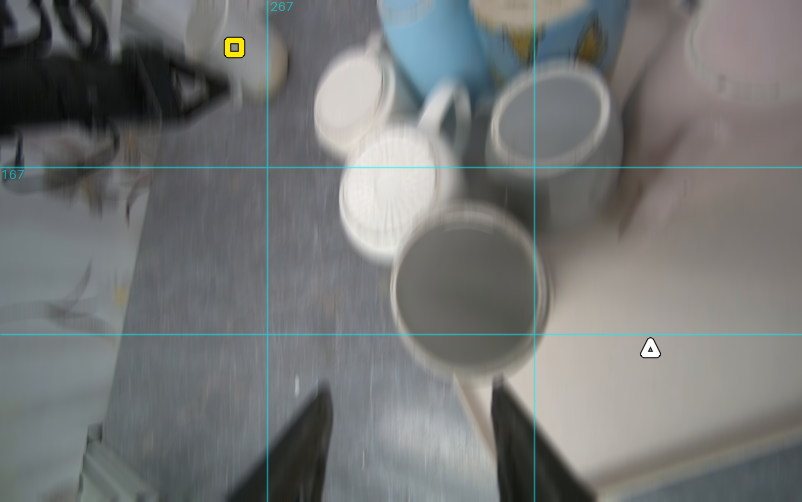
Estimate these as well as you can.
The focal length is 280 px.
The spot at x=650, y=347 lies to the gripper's right.
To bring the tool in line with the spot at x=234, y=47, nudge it left.
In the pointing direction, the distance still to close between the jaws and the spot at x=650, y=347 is 7.4 cm.
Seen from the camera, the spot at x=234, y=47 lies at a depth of 34.0 cm.
